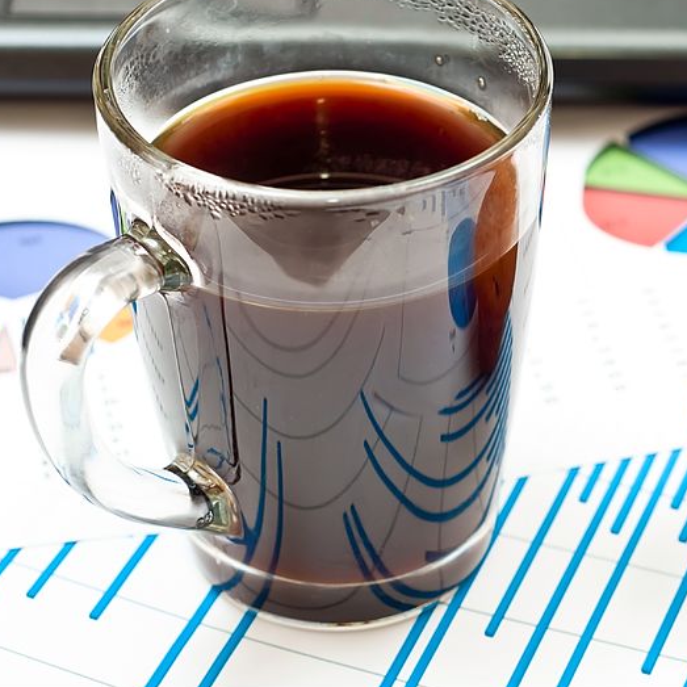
> Estimate how far the black coffee seen at [346, 376] lies from the glass mug seen at [306, 294] in the physical scene. Answer in m.
I get 0.020 m.
> How distant is the point at [331, 545] from the mug handle seen at [68, 403], in m?
They're about 0.066 m apart.
> What depth does the camera see the mug handle seen at [68, 403] at, in m?
About 0.389 m.
> Depth of the glass mug seen at [306, 294] from the viewer, in m?
It's roughly 0.385 m from the lens.
> i need the depth for the point at [331, 545]
Answer in m.
It's about 0.429 m away.
> does the camera sit more than 0.8 m from the black coffee seen at [346, 376]
no
